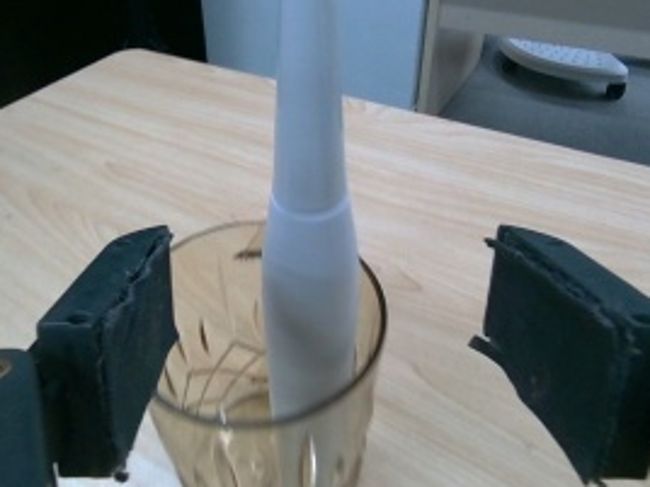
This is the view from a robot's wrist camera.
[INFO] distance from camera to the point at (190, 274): 18 cm.
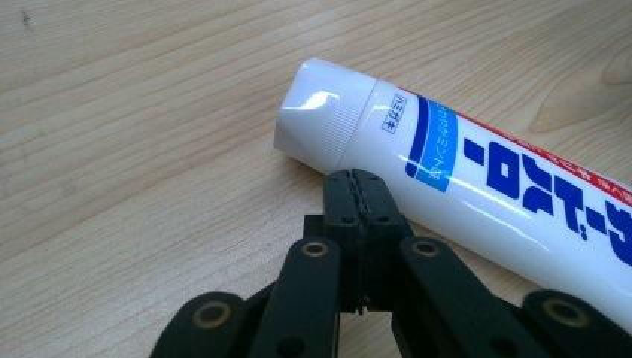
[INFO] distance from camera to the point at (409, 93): 11 cm.
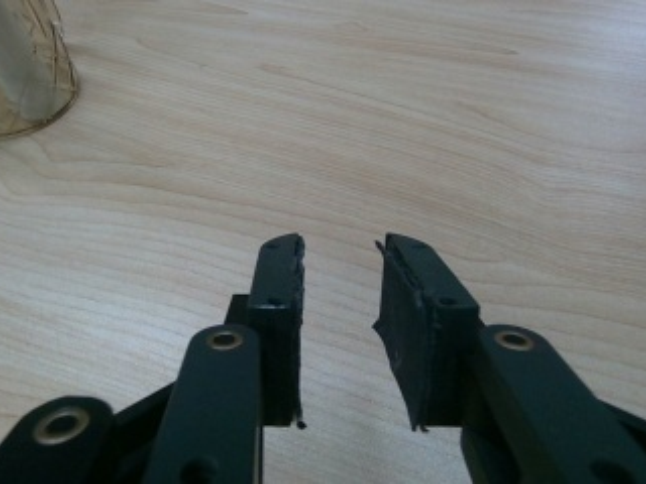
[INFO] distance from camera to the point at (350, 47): 27 cm.
